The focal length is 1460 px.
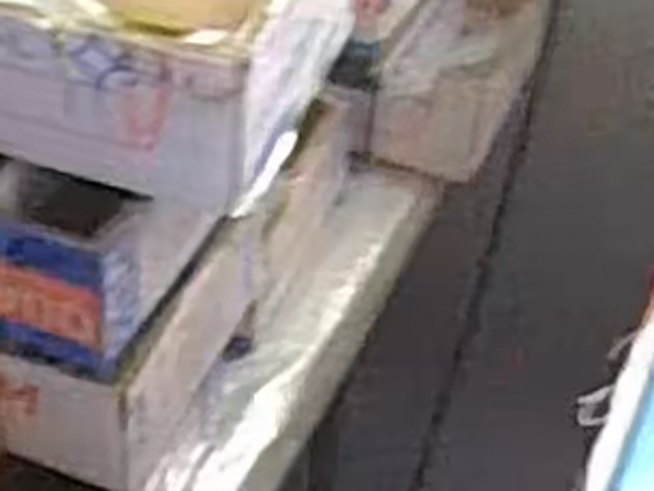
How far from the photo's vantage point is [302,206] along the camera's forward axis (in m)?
0.865

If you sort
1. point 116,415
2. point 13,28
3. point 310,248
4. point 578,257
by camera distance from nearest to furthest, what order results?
point 13,28
point 116,415
point 310,248
point 578,257

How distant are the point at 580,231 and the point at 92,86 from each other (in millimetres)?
519

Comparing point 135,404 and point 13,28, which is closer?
point 13,28

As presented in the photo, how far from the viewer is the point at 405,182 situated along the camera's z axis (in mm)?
950

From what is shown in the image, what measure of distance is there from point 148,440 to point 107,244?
136 mm

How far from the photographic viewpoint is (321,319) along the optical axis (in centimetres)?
88.0

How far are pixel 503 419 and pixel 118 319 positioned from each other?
1.741ft

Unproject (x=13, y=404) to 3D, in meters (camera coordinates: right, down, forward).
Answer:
(-0.142, 0.072, 0.653)

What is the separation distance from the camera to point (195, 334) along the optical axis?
0.691 m

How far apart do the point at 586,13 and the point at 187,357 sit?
40.0 centimetres

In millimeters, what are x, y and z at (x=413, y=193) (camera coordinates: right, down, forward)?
(55, -33, 938)

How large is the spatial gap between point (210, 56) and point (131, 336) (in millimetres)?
146

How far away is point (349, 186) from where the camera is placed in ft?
3.079

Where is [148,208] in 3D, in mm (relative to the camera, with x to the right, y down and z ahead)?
(-72, -15, 584)

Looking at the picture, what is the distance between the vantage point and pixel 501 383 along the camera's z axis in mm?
1074

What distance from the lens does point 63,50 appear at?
545 millimetres

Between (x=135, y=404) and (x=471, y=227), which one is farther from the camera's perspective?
(x=471, y=227)

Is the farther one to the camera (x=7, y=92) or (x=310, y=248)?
(x=310, y=248)

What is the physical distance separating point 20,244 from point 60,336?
50 mm

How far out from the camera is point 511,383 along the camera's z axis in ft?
3.496

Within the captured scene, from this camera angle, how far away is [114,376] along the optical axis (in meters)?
0.619

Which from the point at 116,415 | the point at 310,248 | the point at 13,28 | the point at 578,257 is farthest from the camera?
the point at 578,257
